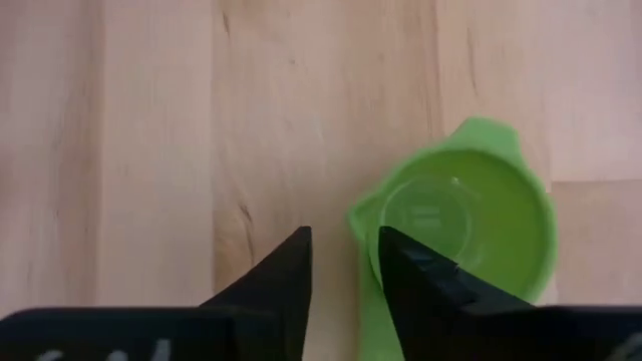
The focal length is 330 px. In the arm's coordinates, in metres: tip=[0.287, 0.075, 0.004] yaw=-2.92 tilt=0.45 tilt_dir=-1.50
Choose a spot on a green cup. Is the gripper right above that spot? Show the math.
Green cup: pixel (461, 226)
Going straight down, the gripper lands at: (343, 235)
Error right in the picture ≈ 0.044 m
Error up in the picture ≈ 0.004 m
Picture right, in the arm's axes = (cos(yaw), sin(yaw)) = (cos(-2.92), sin(-2.92)) = (-0.976, -0.220)
Picture up, in the arm's axes = (-sin(yaw), cos(yaw)) = (0.220, -0.976)
Move = error right × picture right + error up × picture up = 0.044 × (-0.976, -0.220) + 0.004 × (0.220, -0.976) = (-0.042, -0.014) m
New position = tip + move = (0.287, 0.075) + (-0.042, -0.014) = (0.245, 0.061) m
Distance to move = √((-0.042)² + (-0.014)²) = 0.044 m
Lined up (within 0.02 m)? 0.044 ≥ 0.02, so no
